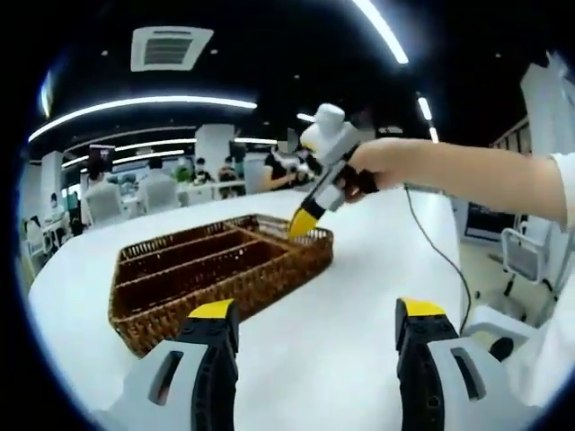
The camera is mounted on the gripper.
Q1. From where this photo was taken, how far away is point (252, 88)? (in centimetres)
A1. Approx. 254.7 cm.

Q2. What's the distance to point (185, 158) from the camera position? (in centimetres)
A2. Approx. 338.4 cm.

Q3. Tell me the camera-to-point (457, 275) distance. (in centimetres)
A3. Approx. 24.0 cm.

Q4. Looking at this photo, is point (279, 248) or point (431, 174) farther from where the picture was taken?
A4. Point (279, 248).

